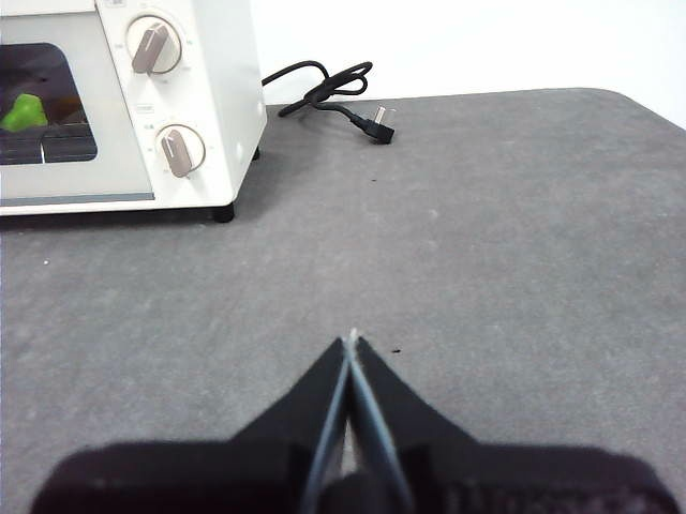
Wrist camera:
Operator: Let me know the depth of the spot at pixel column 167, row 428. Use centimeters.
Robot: 25.4 cm or so.
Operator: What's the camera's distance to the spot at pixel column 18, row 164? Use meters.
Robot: It's 0.383 m away.
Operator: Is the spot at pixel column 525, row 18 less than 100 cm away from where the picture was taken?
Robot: Yes
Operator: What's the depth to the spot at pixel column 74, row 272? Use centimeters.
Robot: Close to 37.6 cm.
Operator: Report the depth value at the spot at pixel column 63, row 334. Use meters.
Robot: Looks like 0.317 m.
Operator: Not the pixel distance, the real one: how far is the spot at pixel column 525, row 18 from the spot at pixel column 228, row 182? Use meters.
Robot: That's roughly 0.513 m.
